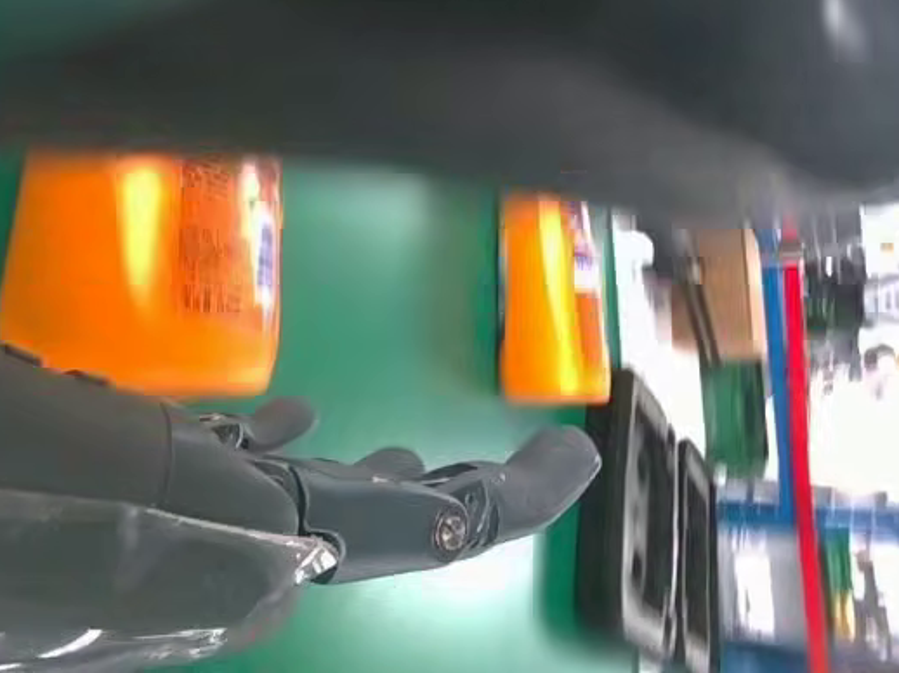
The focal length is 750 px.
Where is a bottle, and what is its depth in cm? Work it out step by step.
Location: (552, 339)
Edge pixels: (502, 299), (601, 299)
Span in pixels = 601 - 502 = 99 px
Physical span ≈ 7.9 cm
Distance = focal length * physical span / span in pixels = 750 * 7.9 / 99 = 59.8 cm
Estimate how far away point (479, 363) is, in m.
0.564
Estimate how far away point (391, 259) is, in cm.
46.3
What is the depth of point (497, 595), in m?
0.568
